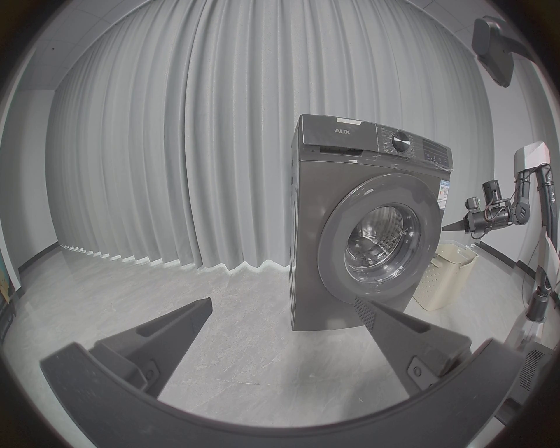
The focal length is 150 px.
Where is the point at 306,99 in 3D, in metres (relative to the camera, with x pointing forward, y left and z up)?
(0.715, -0.159, 0.720)

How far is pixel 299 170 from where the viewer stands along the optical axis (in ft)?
1.262

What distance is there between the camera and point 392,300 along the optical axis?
1.773ft

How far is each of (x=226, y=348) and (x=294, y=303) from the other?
0.372m

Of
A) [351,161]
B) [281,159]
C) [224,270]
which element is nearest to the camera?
[351,161]

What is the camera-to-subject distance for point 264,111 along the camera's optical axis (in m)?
0.765

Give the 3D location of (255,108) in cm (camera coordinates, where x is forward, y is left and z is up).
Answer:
(75.0, 13.6, 67.7)

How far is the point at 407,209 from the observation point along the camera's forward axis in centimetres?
40.5

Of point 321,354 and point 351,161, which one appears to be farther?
point 321,354

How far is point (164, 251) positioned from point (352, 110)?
1669 mm

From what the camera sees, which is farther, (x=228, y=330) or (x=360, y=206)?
(x=228, y=330)

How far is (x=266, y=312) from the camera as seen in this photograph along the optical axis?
730 millimetres

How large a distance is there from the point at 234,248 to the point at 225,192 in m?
0.396

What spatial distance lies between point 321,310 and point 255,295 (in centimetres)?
44.3

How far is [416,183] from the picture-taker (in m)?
0.372

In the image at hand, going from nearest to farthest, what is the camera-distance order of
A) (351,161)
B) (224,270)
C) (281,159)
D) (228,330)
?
(351,161)
(228,330)
(281,159)
(224,270)

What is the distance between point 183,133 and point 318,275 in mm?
1048

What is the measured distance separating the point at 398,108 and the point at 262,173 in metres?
1.044

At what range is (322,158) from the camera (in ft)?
1.210

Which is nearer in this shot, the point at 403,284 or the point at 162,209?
the point at 403,284

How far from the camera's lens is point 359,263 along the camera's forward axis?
1.924 ft

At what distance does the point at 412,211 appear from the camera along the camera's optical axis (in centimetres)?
40.9

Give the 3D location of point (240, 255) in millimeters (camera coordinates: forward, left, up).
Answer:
(1105, 288, -242)
